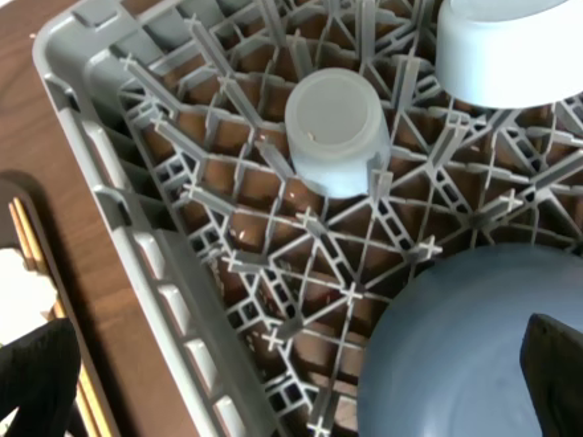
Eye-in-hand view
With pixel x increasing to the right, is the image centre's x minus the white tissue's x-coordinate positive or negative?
Positive.

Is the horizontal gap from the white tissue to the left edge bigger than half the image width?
No.

